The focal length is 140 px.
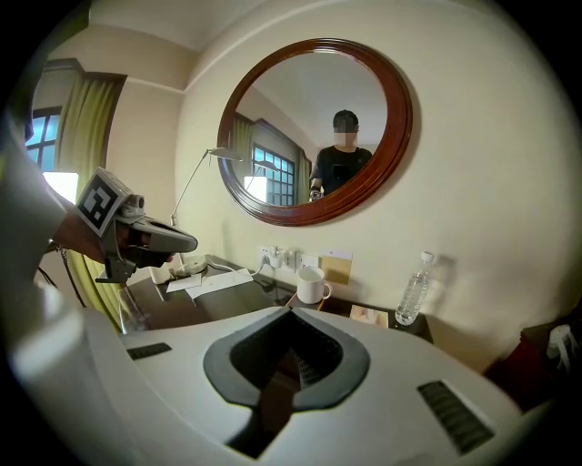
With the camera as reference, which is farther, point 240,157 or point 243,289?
point 243,289

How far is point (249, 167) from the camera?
53.1 centimetres

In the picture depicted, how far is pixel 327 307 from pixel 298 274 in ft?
0.485

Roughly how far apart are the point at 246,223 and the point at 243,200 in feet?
0.346

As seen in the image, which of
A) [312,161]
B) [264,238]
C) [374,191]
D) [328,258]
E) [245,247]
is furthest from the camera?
[245,247]

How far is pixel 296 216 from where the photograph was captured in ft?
1.457

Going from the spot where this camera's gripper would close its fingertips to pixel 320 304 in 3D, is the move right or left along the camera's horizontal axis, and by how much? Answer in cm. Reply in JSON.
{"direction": "right", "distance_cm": 9.1}

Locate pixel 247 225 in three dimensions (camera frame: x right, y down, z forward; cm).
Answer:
(-20.6, -5.1, 59.7)

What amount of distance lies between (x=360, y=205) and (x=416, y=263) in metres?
0.242

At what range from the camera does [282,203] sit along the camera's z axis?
47.9 cm

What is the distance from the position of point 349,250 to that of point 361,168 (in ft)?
0.799

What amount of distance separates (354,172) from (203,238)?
94.2 centimetres

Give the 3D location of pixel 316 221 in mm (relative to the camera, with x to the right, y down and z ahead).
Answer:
(70, -46, 418)

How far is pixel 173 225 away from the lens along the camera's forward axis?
54.7cm

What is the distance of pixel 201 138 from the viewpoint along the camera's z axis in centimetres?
66.6

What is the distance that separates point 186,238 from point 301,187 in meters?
0.355

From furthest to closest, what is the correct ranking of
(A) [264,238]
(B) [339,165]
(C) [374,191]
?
(A) [264,238] → (B) [339,165] → (C) [374,191]

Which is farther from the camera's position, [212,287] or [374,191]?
[212,287]

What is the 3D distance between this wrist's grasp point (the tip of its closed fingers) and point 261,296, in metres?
0.405

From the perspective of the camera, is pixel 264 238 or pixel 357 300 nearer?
pixel 357 300

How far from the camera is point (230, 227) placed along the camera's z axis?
66.5 cm

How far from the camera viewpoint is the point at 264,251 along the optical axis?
0.572 m

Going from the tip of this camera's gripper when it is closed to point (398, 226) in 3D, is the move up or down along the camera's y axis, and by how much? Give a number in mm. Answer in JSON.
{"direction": "up", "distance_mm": 82}

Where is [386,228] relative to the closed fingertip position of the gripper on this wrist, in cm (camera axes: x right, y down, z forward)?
(27.2, -7.5, 23.8)

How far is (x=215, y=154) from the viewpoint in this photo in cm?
36.6

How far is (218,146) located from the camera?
0.557 m

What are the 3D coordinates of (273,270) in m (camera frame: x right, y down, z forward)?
(-0.087, 0.147, 0.577)
